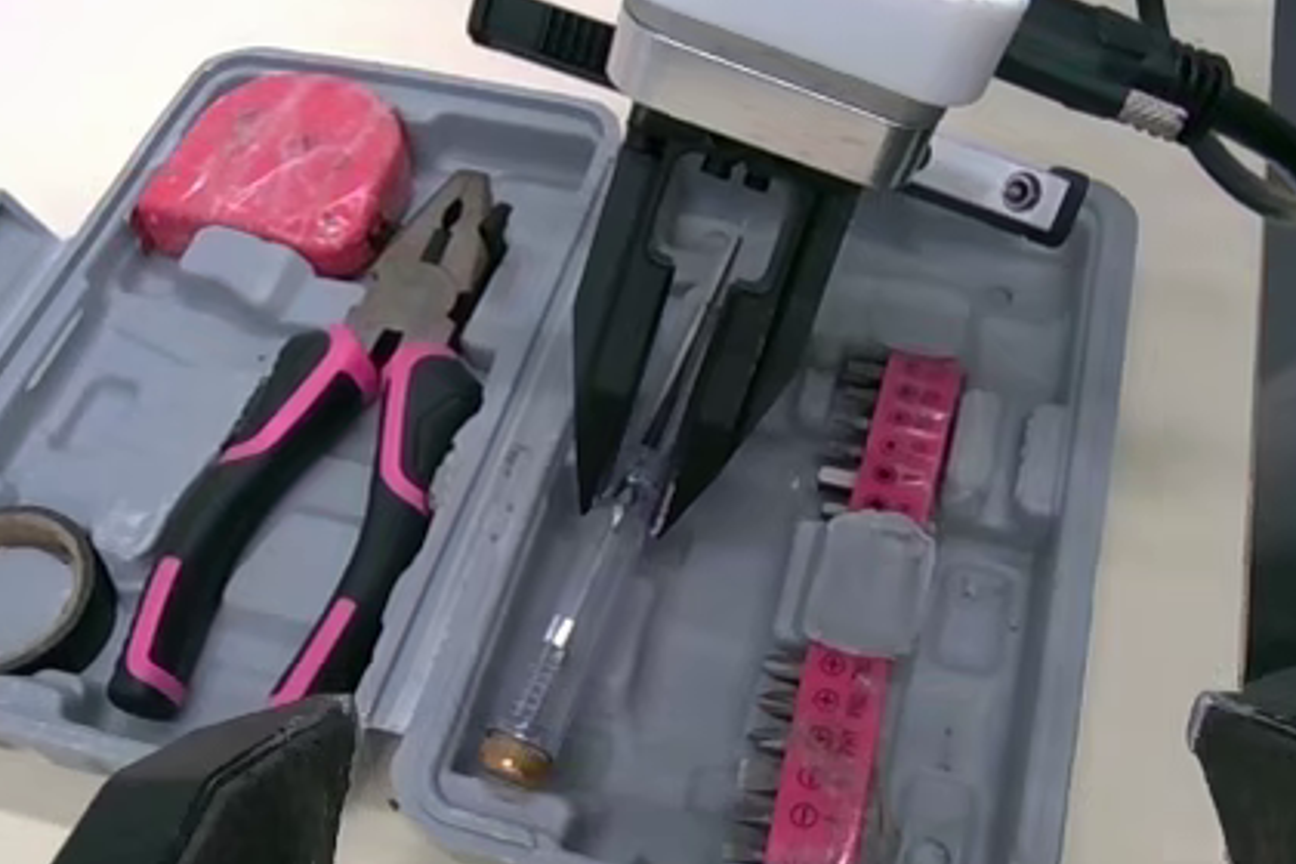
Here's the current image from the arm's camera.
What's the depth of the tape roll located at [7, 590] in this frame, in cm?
About 25.2 centimetres.
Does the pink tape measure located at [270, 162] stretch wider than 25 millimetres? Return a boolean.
True
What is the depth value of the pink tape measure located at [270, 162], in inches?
About 11.9 inches.
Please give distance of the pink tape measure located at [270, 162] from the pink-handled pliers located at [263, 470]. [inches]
About 3.7 inches.
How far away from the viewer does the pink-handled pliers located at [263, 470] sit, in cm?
About 26.0 centimetres.
